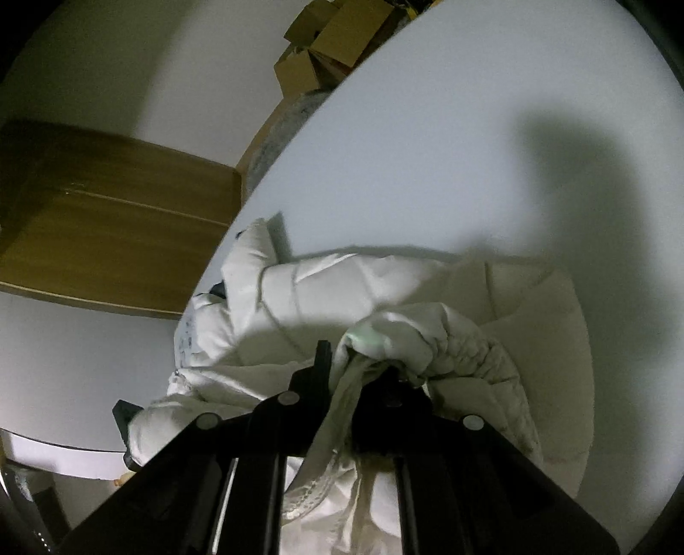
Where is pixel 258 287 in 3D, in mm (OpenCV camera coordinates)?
(-81, 3, 247)

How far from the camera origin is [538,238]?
0.352 feet

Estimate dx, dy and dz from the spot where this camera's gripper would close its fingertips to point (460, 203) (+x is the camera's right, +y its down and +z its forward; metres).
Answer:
(0.072, -0.087, 0.015)

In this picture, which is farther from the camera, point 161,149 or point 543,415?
point 161,149

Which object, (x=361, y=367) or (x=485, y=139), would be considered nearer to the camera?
(x=361, y=367)

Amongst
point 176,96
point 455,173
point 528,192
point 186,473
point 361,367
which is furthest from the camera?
point 176,96

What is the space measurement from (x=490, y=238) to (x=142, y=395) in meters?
1.015

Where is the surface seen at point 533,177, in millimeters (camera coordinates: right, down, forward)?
(110, -61, 111)

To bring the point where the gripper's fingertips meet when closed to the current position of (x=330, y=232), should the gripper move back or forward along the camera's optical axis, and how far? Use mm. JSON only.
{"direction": "forward", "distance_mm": 100}

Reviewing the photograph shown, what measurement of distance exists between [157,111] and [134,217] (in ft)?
2.489

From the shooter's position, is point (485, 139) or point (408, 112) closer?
point (485, 139)

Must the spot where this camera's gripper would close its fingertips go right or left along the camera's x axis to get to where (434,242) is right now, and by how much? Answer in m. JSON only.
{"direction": "right", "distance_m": 0.056}

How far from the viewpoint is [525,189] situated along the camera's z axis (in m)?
0.115

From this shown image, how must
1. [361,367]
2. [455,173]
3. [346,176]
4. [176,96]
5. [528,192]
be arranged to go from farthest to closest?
[176,96] > [346,176] > [455,173] > [528,192] > [361,367]

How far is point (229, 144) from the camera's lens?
1.483m

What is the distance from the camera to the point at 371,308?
0.167 m

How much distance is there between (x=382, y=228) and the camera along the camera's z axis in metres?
0.187

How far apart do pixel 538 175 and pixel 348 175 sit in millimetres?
163

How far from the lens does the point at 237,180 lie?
5.273 feet

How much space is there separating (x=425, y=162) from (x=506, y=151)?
61 mm

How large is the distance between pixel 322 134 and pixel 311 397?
29.4 cm

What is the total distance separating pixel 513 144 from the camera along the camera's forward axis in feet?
0.401

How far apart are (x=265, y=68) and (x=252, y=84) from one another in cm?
12.7

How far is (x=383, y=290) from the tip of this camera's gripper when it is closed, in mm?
54

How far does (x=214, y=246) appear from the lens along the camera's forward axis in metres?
1.230

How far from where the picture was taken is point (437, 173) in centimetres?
16.0

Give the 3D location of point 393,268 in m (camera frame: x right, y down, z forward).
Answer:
(0.033, -0.010, 0.162)
